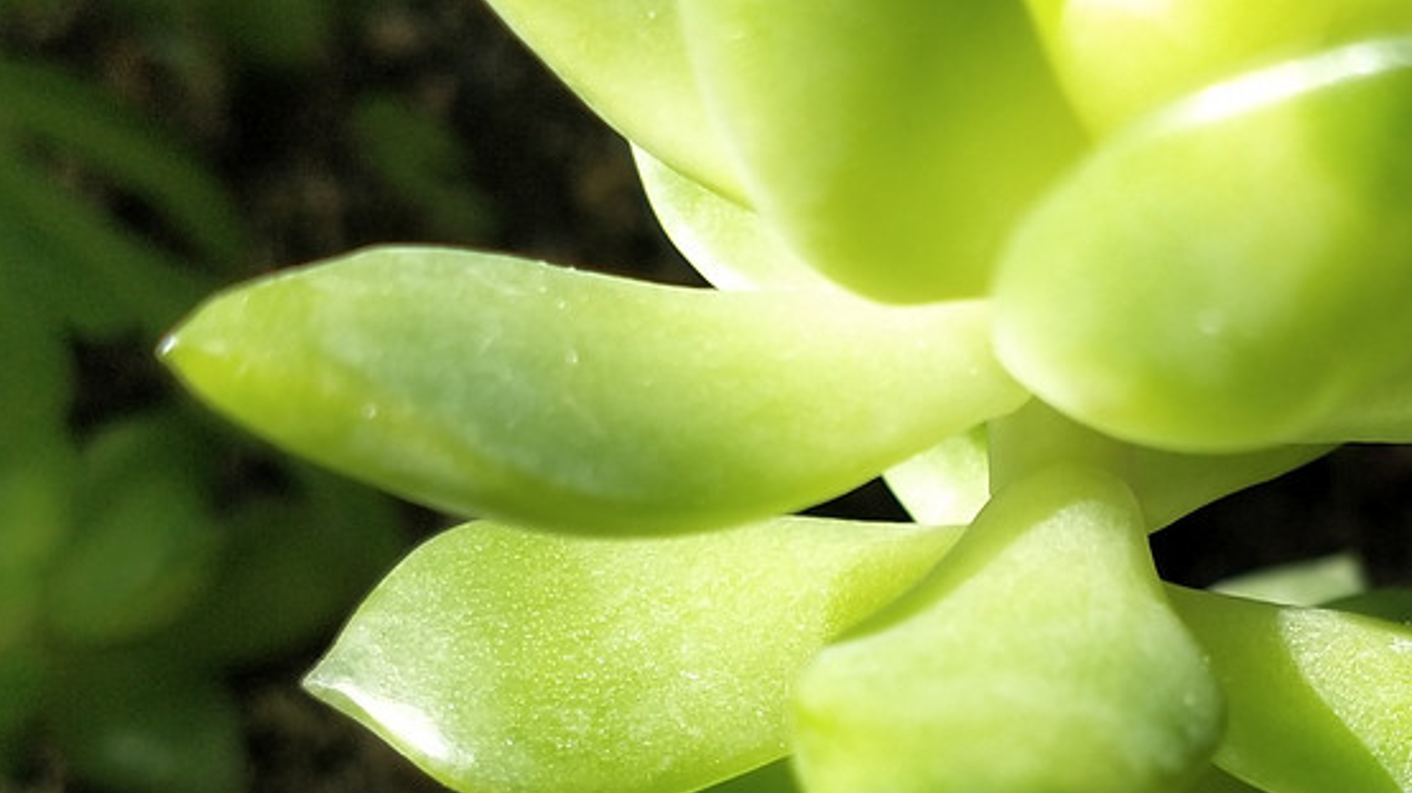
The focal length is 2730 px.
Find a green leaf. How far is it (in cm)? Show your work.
Pixel: (582, 383)
Endpoints: (172, 363), (1000, 406)
Apparent size = sqrt((1000 - 172)^2 + (406 - 363)^2) = 829 px
True size: about 3.1 cm
Depth = focal length * true size / apparent size = 2730 * 3.1 / 829 = 10.2 cm
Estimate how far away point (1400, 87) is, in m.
0.090
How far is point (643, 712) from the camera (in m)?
0.111
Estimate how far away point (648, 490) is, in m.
0.103
